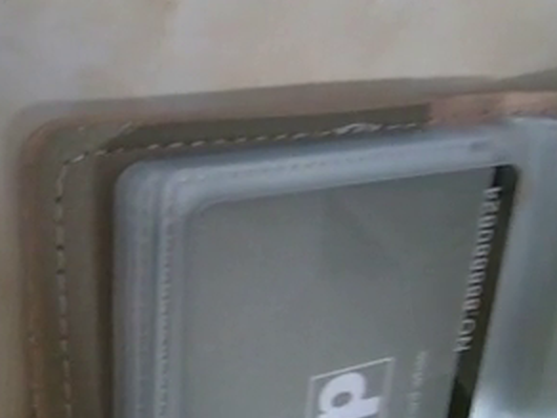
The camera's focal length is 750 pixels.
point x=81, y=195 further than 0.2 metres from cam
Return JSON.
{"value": false}
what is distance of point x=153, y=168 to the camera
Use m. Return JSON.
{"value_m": 0.09}
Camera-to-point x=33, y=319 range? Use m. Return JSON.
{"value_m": 0.09}
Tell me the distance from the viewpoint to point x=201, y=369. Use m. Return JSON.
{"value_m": 0.09}
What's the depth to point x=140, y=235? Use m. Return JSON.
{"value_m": 0.08}
